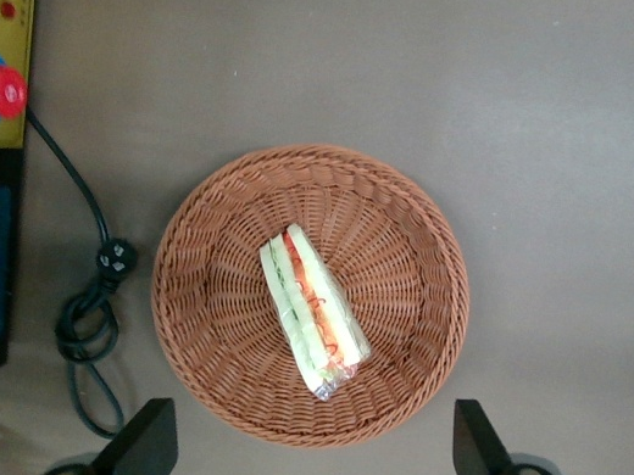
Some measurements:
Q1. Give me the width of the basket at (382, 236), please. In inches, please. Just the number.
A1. 11.4

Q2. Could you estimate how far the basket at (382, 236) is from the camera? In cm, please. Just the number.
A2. 45.9

